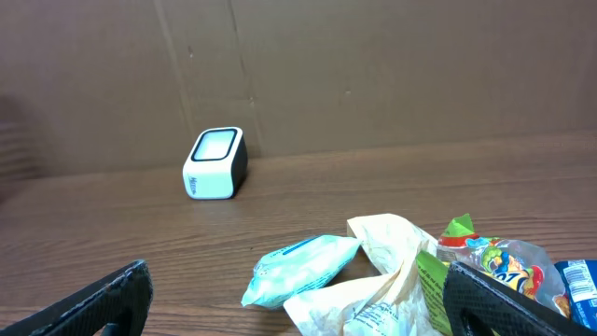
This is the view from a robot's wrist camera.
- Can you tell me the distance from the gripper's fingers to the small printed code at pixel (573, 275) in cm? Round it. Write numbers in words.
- twenty-nine centimetres
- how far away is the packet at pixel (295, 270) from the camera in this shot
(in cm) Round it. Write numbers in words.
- twenty-eight centimetres
